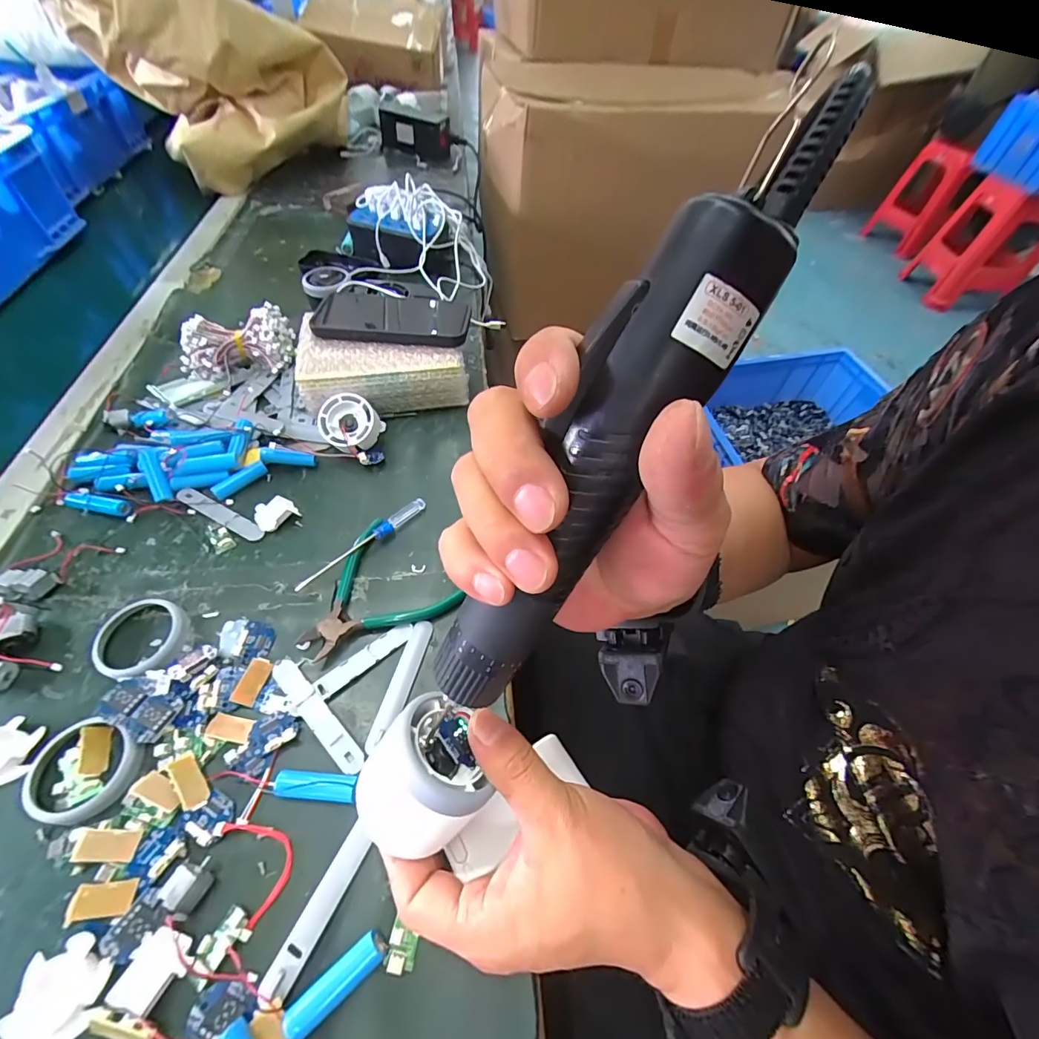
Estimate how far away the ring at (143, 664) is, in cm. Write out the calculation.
Opposite edges: (93, 639), (185, 639)
Real span across the view ≈ 6.7 cm
Span in the image = 185 - 93 = 92 px
Focal length ≈ 450 px
Distance = focal length * real span / span in the image = 450 * 6.7 / 92 = 32.8 cm
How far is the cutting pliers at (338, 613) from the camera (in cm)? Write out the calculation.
Opposite edges: (297, 647), (462, 594)
Real span across the view ≈ 13.6 cm
Span in the image = sqrt((462 - 297)^2 + (647 - 594)^2) = 173 px
Distance = focal length * real span / span in the image = 450 * 13.6 / 173 = 35.4 cm
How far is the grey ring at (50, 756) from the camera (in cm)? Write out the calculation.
Opposite edges: (28, 817), (129, 730)
Real span across the view ≈ 8.2 cm
Span in the image = sqrt((129 - 28)^2 + (817 - 730)^2) = 133 px
Distance = focal length * real span / span in the image = 450 * 8.2 / 133 = 27.7 cm
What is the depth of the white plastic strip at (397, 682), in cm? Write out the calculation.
Opposite edges: (424, 622), (370, 753)
Real span across the view ≈ 10.0 cm
Span in the image = sqrt((424 - 370)^2 + (753 - 622)^2) = 142 px
Distance = focal length * real span / span in the image = 450 * 10.0 / 142 = 31.7 cm
